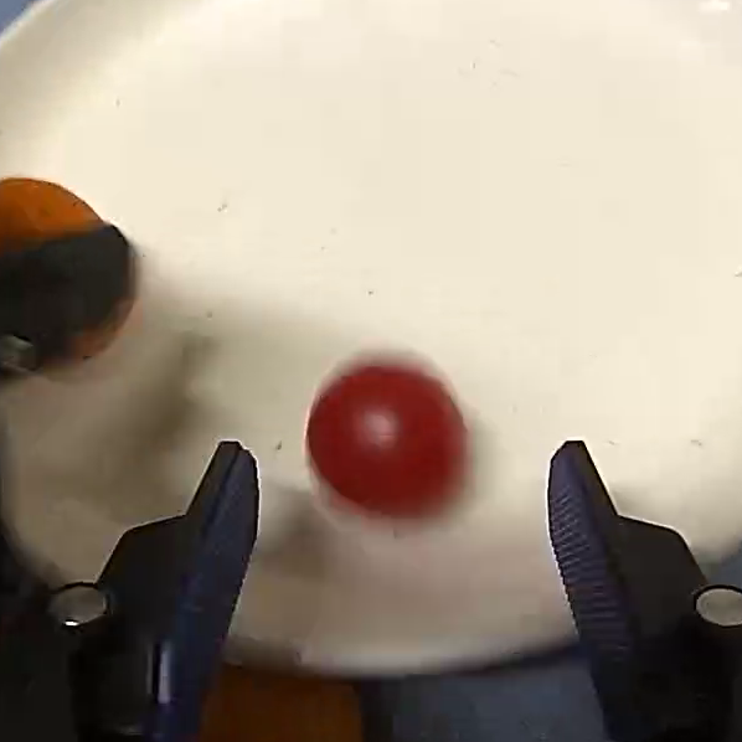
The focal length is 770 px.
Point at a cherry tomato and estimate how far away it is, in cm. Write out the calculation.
Position in the image: (384, 433)
Opposite edges: (308, 425), (466, 451)
Size in the image = sqrt((466 - 308)^2 + (451 - 425)^2) = 160 px
Physical size: about 3.0 cm
Distance = focal length * physical size / size in the image = 770 * 3.0 / 160 = 14.4 cm
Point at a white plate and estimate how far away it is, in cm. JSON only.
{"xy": [514, 137], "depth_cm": 21.0}
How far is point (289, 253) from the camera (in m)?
0.19
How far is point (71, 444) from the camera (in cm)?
15.6
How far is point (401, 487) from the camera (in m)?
0.13
